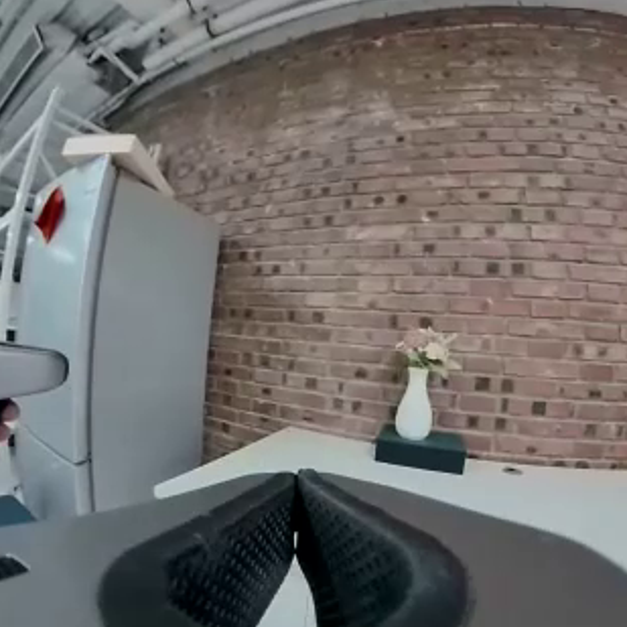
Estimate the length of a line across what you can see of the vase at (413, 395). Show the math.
Actual span ≈ 20.5 cm
Edge pixels: (413, 368), (413, 439)
Apparent span = 439 − 368 = 71 px
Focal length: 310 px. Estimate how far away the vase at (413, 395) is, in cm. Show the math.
Distance from the camera = focal length × actual span / apparent span = 310 × 20.5 / 71 = 89.5 cm
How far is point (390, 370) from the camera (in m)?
0.988
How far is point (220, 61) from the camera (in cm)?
153.3
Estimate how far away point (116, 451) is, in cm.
82.2
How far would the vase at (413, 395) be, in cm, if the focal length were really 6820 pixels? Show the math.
Distance from the camera = focal length × actual span / apparent span = 6820 × 20.5 / 71 = 1969.2 cm
